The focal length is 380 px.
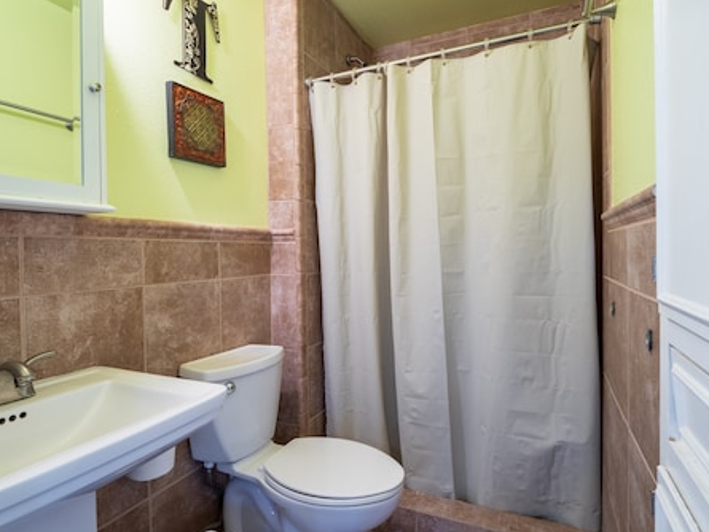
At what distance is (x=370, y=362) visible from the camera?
66.9 inches

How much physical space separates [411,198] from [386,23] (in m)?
1.13

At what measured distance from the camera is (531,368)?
1448 millimetres

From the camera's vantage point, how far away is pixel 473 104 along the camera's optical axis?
59.2 inches

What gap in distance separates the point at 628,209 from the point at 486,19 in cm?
167

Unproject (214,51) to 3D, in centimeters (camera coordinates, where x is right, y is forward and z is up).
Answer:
(-54, 141, 82)

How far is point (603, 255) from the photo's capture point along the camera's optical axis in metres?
1.37

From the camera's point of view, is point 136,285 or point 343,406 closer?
point 136,285

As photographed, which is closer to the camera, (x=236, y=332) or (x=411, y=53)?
(x=236, y=332)

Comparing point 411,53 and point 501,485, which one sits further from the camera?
point 411,53

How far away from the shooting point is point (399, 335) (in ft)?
5.37

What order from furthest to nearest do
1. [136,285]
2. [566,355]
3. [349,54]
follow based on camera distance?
[349,54]
[566,355]
[136,285]

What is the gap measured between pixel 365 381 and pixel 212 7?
1650mm

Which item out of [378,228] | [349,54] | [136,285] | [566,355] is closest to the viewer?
[136,285]

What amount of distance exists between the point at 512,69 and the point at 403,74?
1.45ft

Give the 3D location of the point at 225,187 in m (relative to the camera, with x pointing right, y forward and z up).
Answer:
(-0.51, 1.47, 0.31)

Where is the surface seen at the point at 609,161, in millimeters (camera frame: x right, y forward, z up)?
(810, 1194, 334)

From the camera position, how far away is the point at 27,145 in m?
0.88

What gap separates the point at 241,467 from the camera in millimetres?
1264

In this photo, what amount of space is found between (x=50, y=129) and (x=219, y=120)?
0.59 metres

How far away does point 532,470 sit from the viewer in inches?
57.5

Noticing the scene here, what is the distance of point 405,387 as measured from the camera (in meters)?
1.63

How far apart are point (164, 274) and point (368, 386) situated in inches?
39.0
